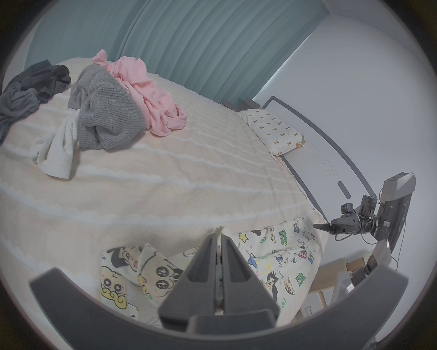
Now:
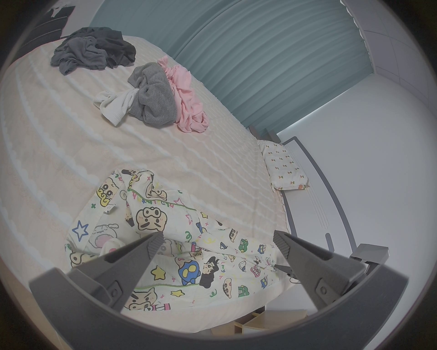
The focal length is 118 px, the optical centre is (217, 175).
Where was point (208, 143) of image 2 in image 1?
[196, 137]
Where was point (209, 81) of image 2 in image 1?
[164, 70]
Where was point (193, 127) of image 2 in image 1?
[172, 126]
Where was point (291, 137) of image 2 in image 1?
[269, 98]
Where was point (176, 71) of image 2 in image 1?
[122, 65]
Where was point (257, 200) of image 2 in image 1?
[269, 178]
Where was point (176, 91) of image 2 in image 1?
[131, 89]
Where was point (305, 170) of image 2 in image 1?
[296, 127]
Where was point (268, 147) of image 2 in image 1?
[251, 115]
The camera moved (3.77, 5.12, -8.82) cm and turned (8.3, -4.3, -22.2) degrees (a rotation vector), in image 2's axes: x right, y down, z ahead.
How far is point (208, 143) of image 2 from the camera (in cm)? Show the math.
Match in image 1: (196, 137)
Lens distortion: small
With the camera's turn undone = (196, 137) rotated by (-8.3, 4.3, 22.2) degrees = (217, 152)
Disparity in x = 217 − 208 = 9 px, too small to triangulate
Depth by eye ≈ 47.5 cm
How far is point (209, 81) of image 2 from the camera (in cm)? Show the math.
Match in image 1: (164, 70)
Lens distortion: too large to triangulate
Depth by eye ≈ 117.5 cm
